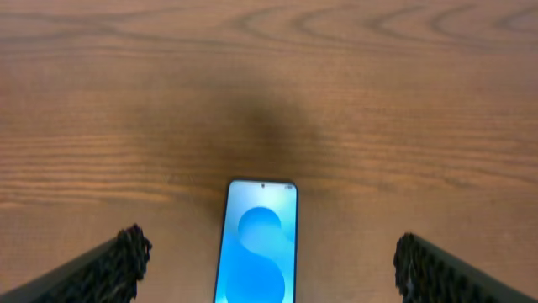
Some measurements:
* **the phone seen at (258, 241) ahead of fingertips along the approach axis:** 13 centimeters
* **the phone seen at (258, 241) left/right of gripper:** Left
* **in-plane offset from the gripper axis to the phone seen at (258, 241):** Left 1 centimeter, then down 12 centimeters
